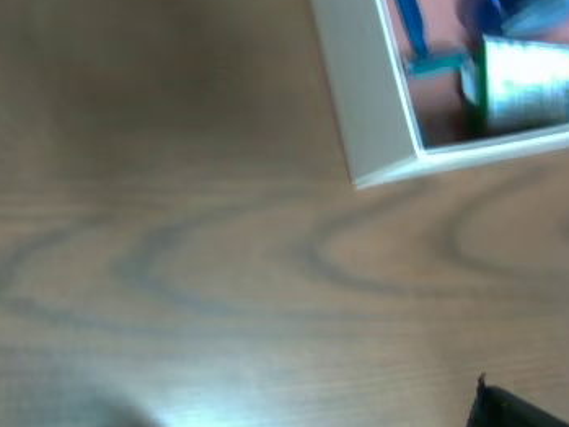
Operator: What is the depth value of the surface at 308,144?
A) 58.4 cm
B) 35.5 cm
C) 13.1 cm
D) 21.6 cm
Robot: B)
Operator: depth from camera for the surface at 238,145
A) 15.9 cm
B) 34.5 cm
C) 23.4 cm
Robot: B)
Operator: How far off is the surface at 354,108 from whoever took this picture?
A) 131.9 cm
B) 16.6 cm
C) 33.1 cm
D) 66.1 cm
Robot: C)
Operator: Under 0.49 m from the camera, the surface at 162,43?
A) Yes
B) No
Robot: A)
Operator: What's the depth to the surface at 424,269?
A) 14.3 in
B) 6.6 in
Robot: A)
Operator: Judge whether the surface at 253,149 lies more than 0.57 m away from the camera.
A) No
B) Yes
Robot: A)
